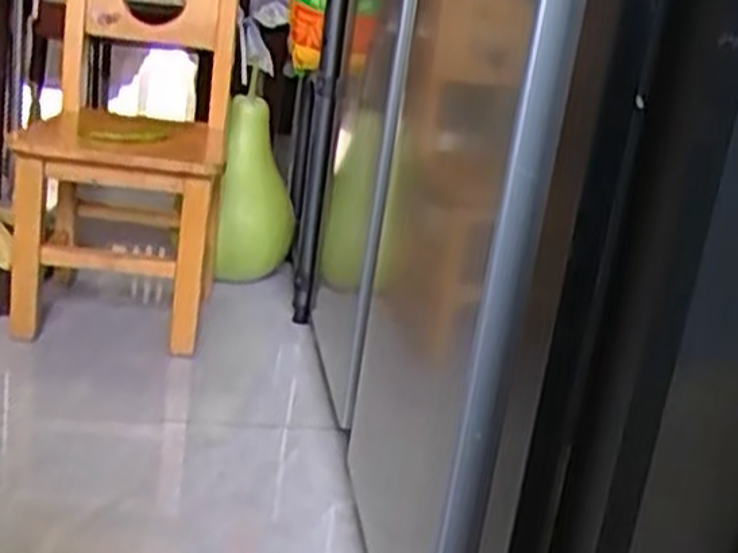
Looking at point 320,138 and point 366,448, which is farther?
point 320,138

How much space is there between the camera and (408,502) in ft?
4.229

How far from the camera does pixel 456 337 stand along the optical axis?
1.511 metres

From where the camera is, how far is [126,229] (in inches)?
62.20

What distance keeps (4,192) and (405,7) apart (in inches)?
37.32

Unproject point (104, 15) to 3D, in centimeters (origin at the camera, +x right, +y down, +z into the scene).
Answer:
(-38.0, -37.5, 142.8)

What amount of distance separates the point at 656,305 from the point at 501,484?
158 millimetres

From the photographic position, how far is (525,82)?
0.576 metres

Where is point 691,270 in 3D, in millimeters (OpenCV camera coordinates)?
(181, -3, 558)

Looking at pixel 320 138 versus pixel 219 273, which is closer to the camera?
pixel 320 138

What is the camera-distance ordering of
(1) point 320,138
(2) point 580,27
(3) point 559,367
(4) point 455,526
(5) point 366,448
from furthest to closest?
(1) point 320,138
(5) point 366,448
(4) point 455,526
(3) point 559,367
(2) point 580,27

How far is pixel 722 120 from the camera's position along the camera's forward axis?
0.456 m

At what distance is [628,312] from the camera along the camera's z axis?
1.973ft

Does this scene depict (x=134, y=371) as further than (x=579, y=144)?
Yes

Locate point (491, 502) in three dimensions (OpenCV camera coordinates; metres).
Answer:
(0.081, 0.149, 0.661)

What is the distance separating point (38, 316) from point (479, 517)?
0.931m

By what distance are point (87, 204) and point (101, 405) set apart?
341 mm

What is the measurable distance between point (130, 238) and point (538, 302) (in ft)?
3.551

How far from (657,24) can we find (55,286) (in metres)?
1.186

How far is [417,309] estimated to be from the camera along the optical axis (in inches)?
61.14

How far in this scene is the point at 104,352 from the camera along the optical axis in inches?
57.06

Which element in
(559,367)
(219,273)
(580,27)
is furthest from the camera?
(219,273)

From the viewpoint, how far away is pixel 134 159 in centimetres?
127.5
